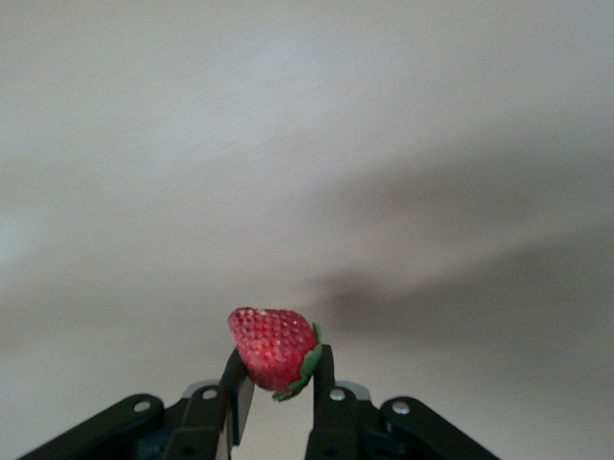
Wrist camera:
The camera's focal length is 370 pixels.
### Check if the spot at pixel (584,312) is closer to camera than the spot at pixel (247,335).
no

### How much distance separates the camera from the spot at pixel (448,179)? [centimetres] A rough figure will do. Say it as you would aloud.
nineteen centimetres

### Is the spot at pixel (420,357) nearer the camera than the spot at pixel (161,410), or is it the reverse?
the spot at pixel (161,410)

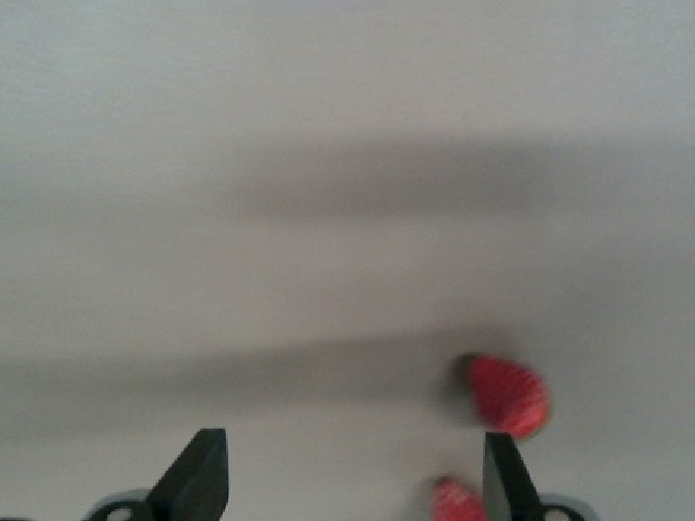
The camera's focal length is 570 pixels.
### How much distance separates the camera from the spot at pixel (609,62)? [centimetres] A rough figure will do. Say it as you would aloud.
twenty-one centimetres

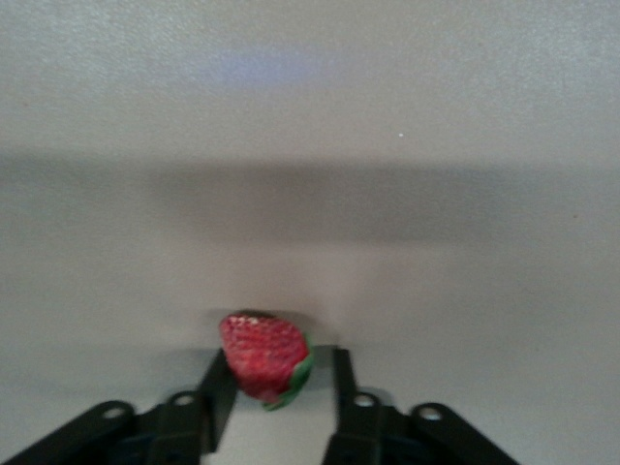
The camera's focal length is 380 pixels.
### How much distance separates the camera from the spot at pixel (605,400)? [centimetres] A rough figure will do. Say it as you would aloud.
eighteen centimetres

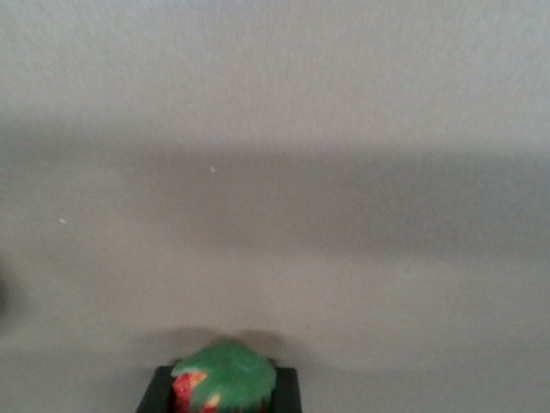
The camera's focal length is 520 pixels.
### How much distance separates the camera from the spot at pixel (504,48)? [centimetres] A rough figure will do. Say it as you would aloud.
fourteen centimetres

